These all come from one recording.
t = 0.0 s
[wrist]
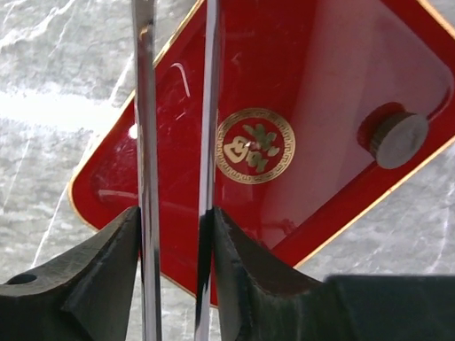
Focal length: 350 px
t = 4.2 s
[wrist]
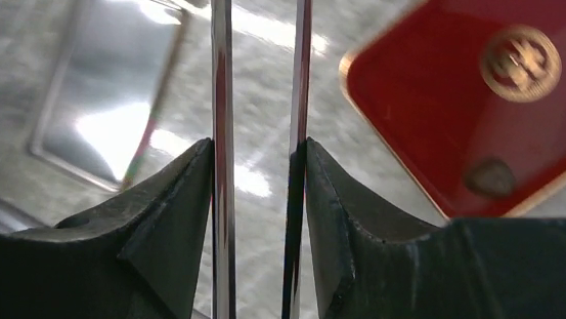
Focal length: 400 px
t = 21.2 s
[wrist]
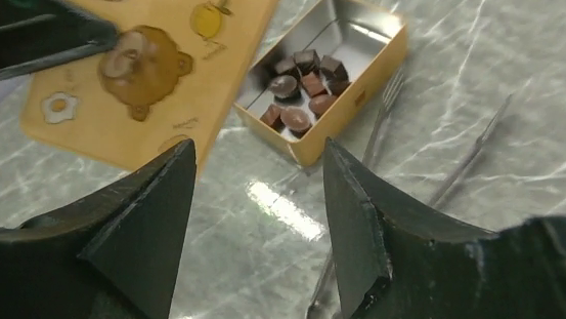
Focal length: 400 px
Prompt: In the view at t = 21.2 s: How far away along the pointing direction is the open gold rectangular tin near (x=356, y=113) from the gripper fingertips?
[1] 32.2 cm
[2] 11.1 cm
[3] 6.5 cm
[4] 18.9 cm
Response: [4]

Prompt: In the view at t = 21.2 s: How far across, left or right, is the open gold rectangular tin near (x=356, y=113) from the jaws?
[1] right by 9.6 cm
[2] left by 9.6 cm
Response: [1]

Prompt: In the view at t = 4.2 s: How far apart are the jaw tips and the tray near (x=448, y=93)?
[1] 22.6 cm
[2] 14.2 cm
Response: [1]

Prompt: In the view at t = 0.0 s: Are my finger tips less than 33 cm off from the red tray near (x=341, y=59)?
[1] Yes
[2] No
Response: [1]

